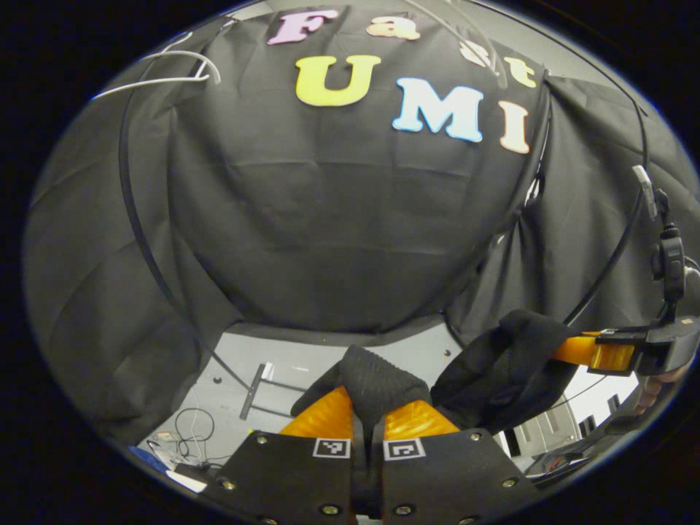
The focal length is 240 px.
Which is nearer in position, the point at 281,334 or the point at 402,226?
the point at 402,226

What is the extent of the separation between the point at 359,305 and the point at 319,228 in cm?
38.2

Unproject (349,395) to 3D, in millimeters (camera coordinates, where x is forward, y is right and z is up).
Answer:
(108, -2, -82)

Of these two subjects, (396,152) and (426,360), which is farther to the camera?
(426,360)

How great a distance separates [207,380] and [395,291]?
91.0cm

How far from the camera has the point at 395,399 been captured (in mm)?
99

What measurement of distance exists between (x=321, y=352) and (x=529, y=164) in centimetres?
119.7

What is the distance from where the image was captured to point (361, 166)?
66.9cm

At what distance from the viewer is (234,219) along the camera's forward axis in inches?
30.73

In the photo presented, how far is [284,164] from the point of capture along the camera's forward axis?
27.27 inches

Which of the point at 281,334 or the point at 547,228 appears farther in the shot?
the point at 281,334

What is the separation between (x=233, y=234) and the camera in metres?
0.803

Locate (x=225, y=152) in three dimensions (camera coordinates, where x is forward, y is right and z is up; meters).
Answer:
(0.652, -0.445, 0.437)

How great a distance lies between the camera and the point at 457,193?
68.3cm

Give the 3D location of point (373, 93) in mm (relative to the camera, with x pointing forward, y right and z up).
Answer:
(571, 64, 630)

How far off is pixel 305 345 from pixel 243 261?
1.535ft

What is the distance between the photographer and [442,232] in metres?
0.738

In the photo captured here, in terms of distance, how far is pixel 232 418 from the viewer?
0.599 meters

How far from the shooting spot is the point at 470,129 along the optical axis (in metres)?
0.598

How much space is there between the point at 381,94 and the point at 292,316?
1.024m

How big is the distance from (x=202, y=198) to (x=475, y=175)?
0.984 m
